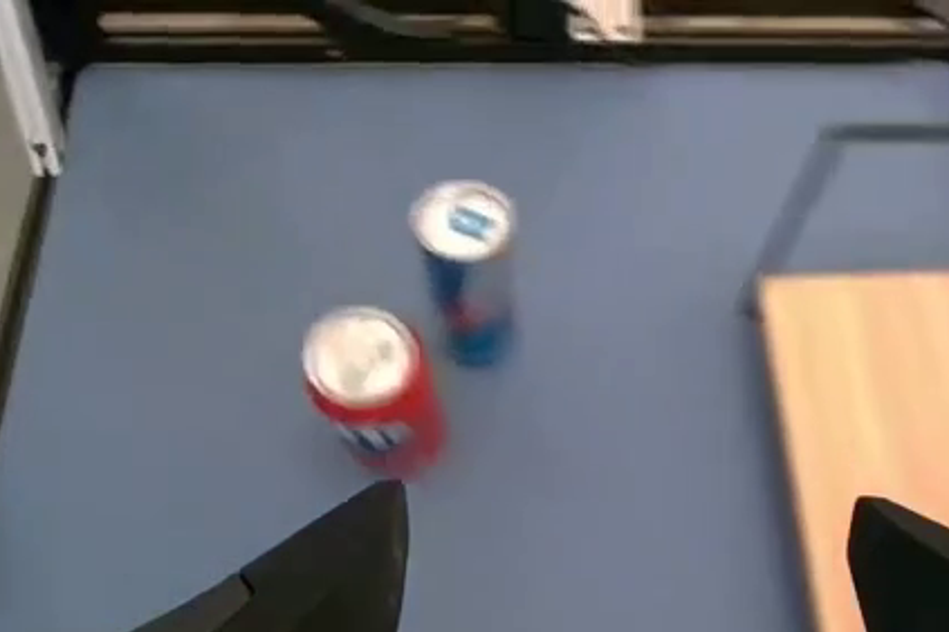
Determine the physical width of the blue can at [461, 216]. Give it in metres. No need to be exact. 0.05
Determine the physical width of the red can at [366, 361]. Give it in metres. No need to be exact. 0.06
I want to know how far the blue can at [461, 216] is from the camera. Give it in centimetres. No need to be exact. 41
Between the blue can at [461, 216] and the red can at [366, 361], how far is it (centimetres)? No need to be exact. 10
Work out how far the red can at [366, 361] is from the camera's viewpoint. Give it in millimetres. 386
